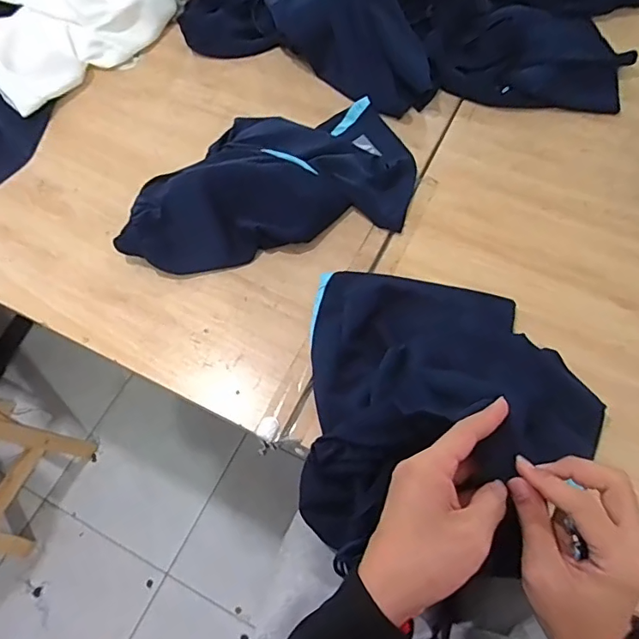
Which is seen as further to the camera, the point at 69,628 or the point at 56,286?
the point at 69,628

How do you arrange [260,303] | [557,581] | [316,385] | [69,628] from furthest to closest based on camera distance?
[69,628] → [260,303] → [316,385] → [557,581]

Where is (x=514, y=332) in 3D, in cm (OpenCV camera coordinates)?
(25.8, 1.7, 65.6)

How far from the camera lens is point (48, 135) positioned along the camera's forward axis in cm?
87.7

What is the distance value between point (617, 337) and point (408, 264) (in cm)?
29.0

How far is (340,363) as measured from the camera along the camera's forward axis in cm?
64.1

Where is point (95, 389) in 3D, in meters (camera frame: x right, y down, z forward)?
(-0.672, 0.211, 1.517)

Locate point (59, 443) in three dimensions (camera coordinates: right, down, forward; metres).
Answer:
(-0.680, 0.323, 1.325)

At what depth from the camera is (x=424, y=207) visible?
0.757 metres

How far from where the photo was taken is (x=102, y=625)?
1.281 metres

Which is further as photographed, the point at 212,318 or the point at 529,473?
the point at 212,318

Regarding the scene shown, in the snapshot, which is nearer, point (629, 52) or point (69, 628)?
point (629, 52)

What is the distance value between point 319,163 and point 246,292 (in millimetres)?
222

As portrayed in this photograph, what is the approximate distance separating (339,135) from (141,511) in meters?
1.148

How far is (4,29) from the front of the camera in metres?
0.880

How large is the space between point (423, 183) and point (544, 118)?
252 millimetres

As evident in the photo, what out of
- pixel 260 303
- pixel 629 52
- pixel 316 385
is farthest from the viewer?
pixel 629 52

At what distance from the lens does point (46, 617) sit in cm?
129.0

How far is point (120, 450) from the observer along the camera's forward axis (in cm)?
146.7

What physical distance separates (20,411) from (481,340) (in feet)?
4.787

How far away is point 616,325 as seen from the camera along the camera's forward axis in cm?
65.4

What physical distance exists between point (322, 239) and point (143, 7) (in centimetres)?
59.1

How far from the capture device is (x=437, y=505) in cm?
33.9
